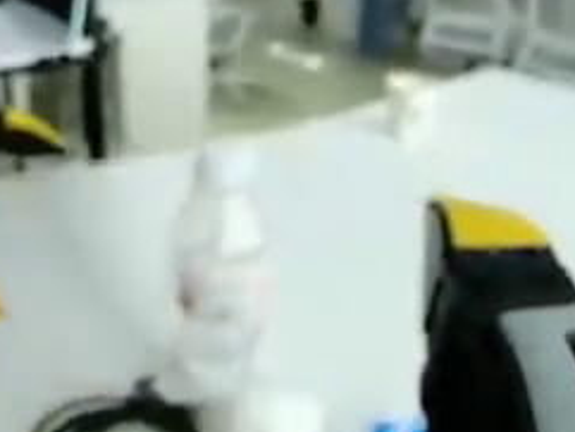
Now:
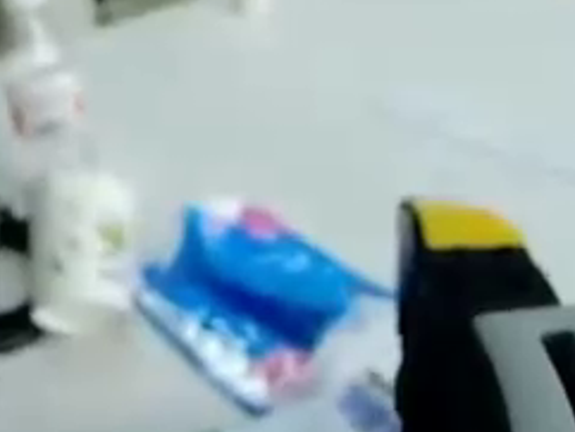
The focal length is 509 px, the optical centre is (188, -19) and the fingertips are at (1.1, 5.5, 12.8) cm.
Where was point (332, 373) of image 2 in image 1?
out of view
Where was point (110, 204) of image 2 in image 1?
out of view
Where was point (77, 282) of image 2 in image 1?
out of view
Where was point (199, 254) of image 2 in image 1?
out of view
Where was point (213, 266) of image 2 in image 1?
out of view
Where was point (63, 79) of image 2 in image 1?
[251, 269]
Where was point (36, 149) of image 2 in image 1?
[200, 328]
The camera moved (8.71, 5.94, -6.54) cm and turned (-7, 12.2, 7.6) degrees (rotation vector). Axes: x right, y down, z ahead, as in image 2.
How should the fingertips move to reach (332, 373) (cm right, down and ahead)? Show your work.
Match in image 1: out of view, so can't triangulate
Depth by eye ≈ 18.2 cm
Right of the camera ≈ 6.9 cm
Down from the camera ≈ 18.7 cm
From the fingertips = (right, down, depth) - fingertips = (6.9, 18.7, 18.2) - (1.1, 5.5, 12.8) = (5.8, 13.2, 5.4) cm
Would the fingertips close on that exact spot? no
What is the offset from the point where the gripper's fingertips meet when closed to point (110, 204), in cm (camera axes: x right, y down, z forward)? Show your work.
Match in image 1: out of view, so can't triangulate
Depth by eye ≈ 27.0 cm
Right of the camera ≈ -4.5 cm
Down from the camera ≈ 12.8 cm
From the fingertips = (right, down, depth) - fingertips = (-4.5, 12.8, 27.0) - (1.1, 5.5, 12.8) = (-5.6, 7.3, 14.2) cm
Would the fingertips close on that exact spot? no
